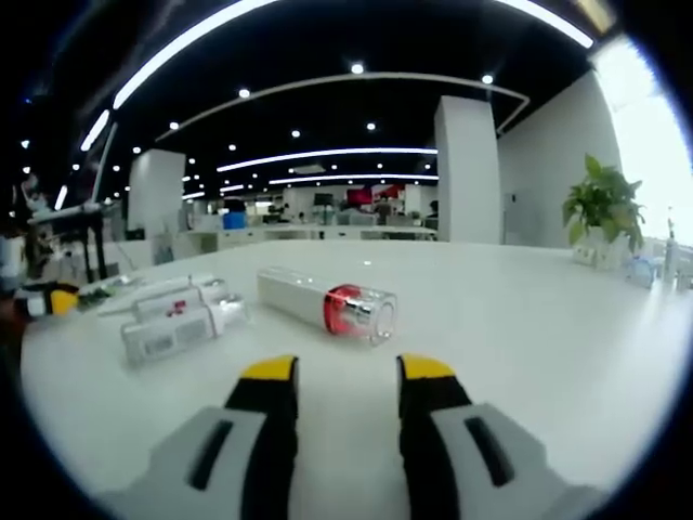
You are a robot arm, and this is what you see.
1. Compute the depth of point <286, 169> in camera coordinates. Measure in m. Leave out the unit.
4.93
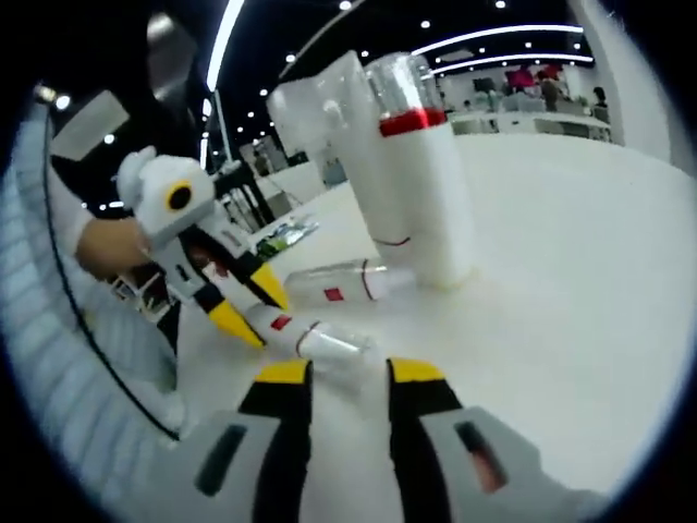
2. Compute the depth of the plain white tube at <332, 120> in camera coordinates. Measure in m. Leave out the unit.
0.15
